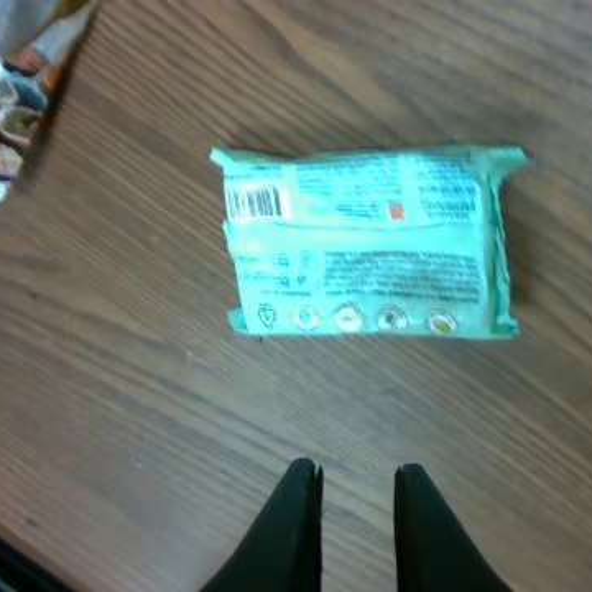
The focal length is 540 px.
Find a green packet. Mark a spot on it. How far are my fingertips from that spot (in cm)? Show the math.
Where the fingertips would meet: pixel (372, 489), depth ≈ 9.5 cm
Green packet: pixel (365, 232), depth ≈ 20.1 cm
Ahead = object depth - fingertip depth = 20.1 - 9.5 = 10.6 cm
Right of the fingertips ≈ -0.3 cm
Down from the fingertips ≈ -5.8 cm
Total distance = √(ahead² + right² + down²) = √(10.6² + (-0.3)² + (-5.8)²) = 12.1 cm
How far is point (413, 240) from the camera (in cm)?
19.7
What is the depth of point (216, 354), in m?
0.269
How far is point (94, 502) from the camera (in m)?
0.320
